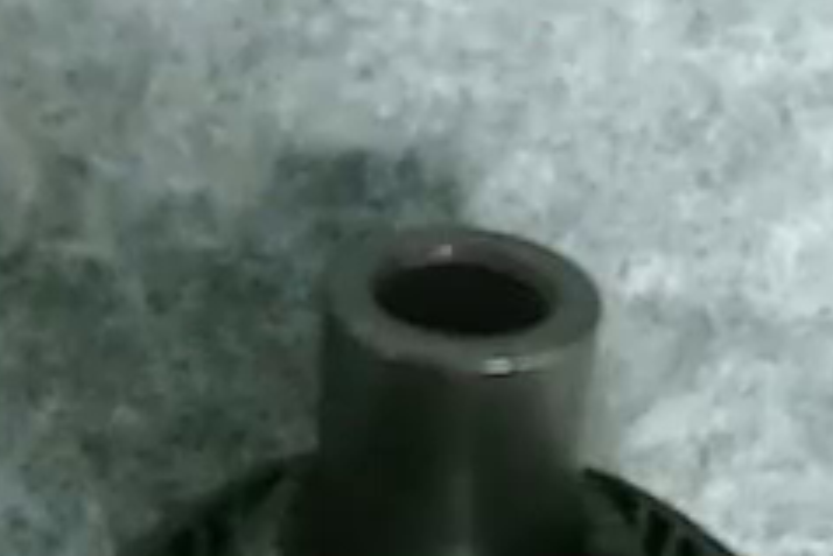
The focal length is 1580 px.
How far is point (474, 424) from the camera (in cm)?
9.7
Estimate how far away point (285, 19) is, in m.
0.120
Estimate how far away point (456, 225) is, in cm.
12.0
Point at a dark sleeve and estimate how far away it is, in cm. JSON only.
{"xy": [449, 491], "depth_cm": 9.9}
